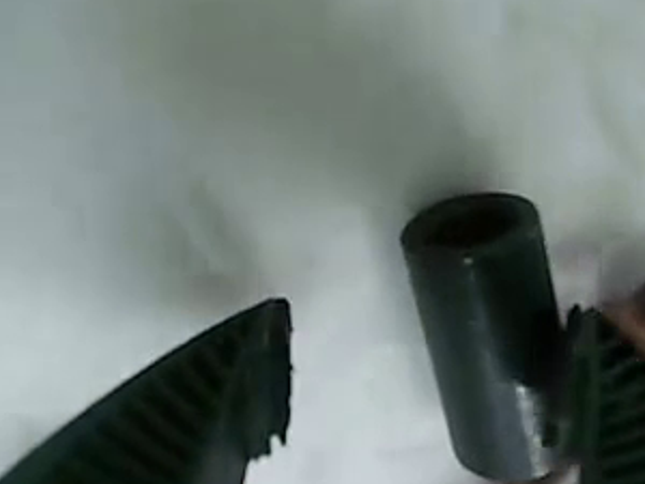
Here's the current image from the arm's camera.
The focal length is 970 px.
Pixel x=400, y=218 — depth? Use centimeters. 14.7 cm
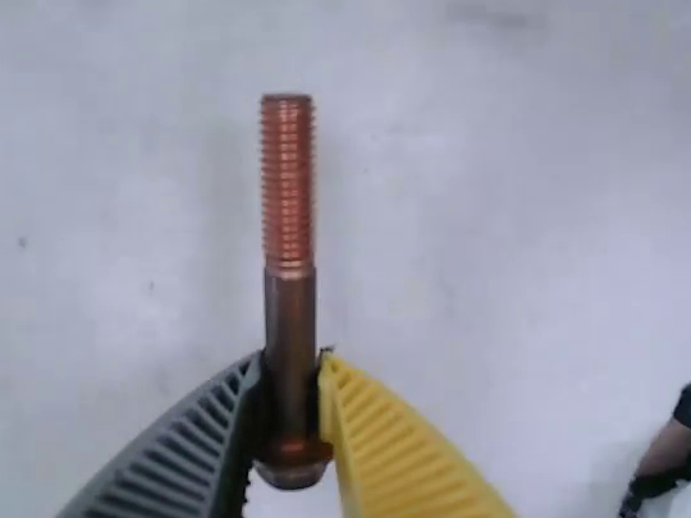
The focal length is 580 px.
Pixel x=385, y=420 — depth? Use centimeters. 10.7 cm
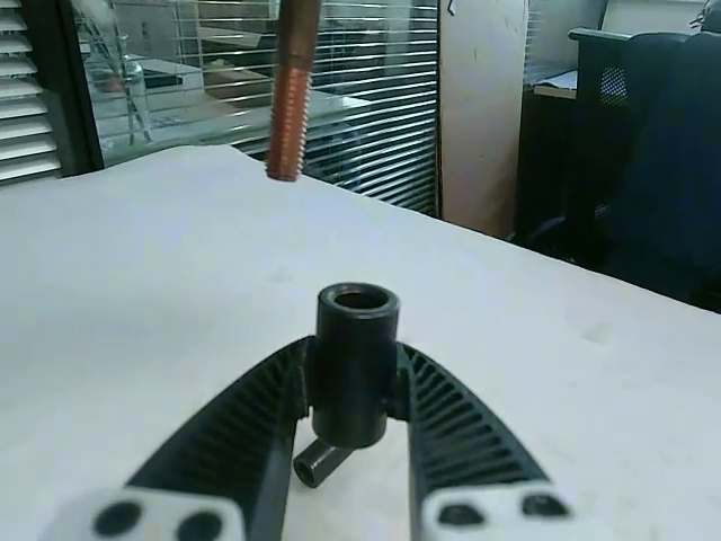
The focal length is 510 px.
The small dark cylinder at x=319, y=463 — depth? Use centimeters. 26.1 cm
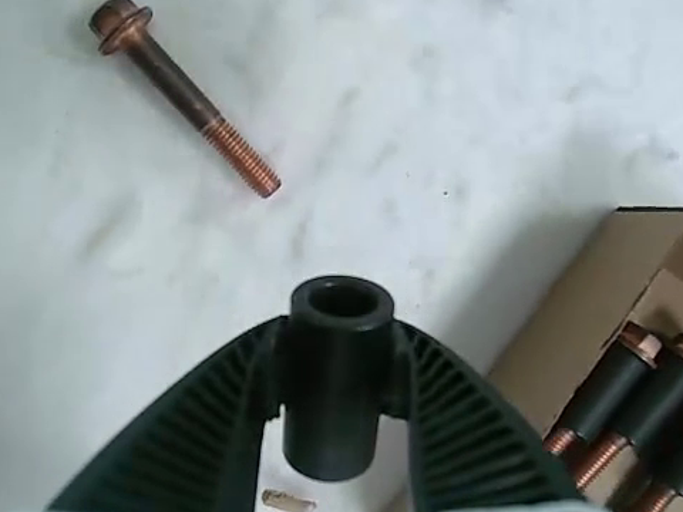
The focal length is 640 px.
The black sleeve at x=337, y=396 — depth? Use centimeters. 12.4 cm
